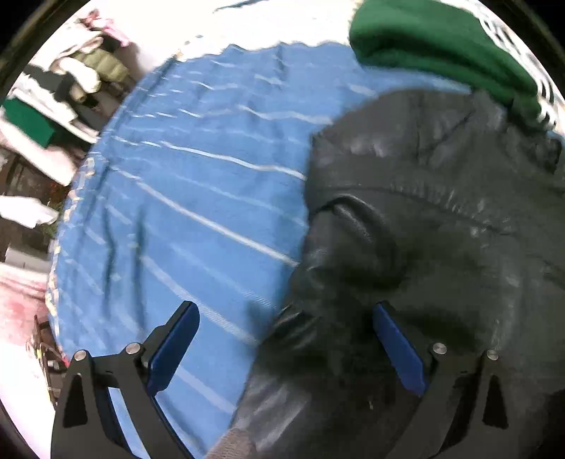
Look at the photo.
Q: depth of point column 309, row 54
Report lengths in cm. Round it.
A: Approximately 25 centimetres.
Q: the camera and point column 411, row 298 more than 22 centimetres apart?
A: No.
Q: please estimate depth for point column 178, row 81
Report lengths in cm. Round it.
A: Approximately 32 centimetres.
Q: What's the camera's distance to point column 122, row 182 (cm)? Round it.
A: Approximately 26 centimetres.
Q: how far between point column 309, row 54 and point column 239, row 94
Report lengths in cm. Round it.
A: Approximately 14 centimetres.
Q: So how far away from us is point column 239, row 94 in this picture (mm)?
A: Approximately 251 millimetres.
